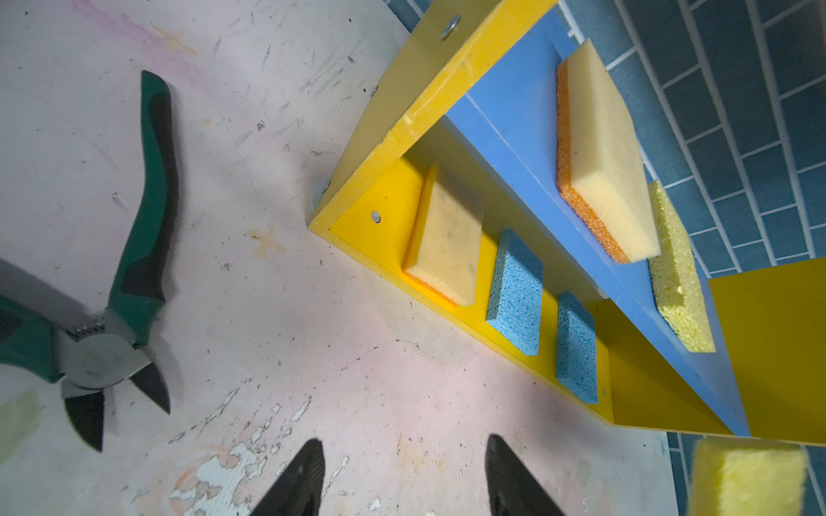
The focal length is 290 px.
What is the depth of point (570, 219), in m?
0.148
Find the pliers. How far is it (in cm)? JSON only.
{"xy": [93, 355], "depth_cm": 12.5}
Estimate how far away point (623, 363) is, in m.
0.456
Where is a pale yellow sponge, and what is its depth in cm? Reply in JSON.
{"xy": [678, 293], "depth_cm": 20.3}
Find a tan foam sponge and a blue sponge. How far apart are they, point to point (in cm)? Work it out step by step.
Tan foam sponge: at (600, 174), depth ≈ 13.3 cm
Blue sponge: at (514, 305), depth ≈ 31.4 cm
Gap across the image ≈ 7.7 cm
Depth gap = 31.4 - 13.3 = 18.1 cm
Total distance = √(gap across the image² + depth gap²) = √(7.7² + 18.1²) = 19.7 cm
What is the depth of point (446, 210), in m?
0.267
